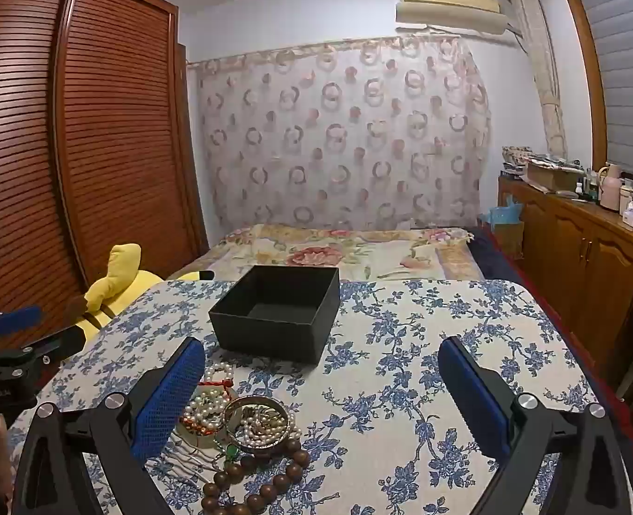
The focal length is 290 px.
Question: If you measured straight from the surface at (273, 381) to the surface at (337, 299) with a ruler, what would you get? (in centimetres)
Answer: 14.5 centimetres or so.

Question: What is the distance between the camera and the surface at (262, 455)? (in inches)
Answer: I'd estimate 7.5 inches.

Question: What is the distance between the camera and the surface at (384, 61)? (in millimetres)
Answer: Somewhere near 1738 millimetres.

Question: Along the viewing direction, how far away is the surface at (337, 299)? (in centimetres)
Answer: Maybe 38.1 centimetres.

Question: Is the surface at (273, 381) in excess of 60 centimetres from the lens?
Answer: no

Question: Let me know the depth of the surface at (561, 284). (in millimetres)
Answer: Looks like 1131 millimetres.

